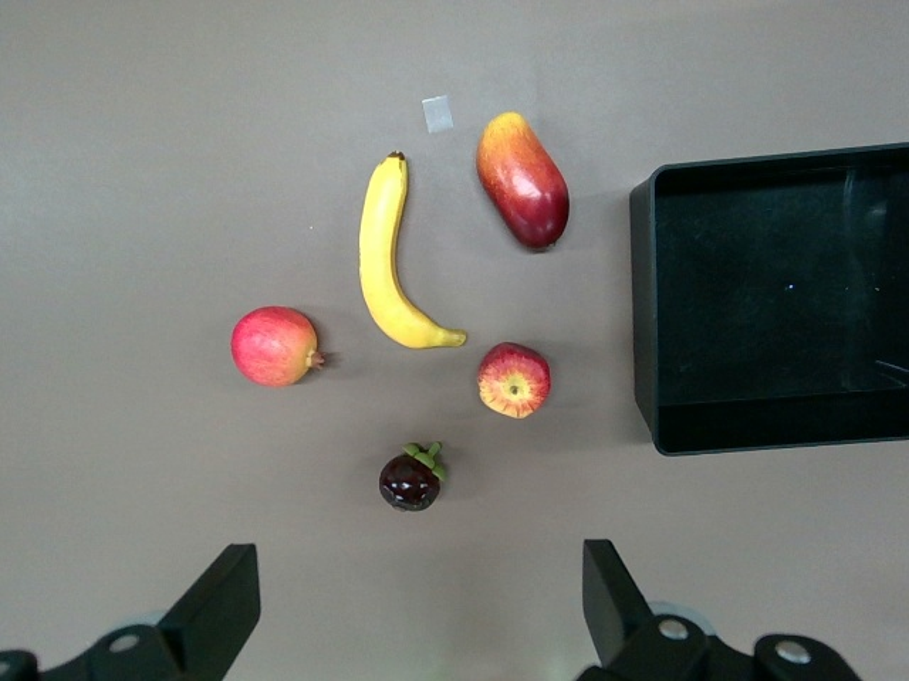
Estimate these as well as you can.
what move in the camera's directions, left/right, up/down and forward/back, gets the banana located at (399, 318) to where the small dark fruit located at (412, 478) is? Right: 0.4 inches, down: 6.1 inches and forward: 0.7 inches.
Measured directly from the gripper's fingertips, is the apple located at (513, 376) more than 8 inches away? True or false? True.
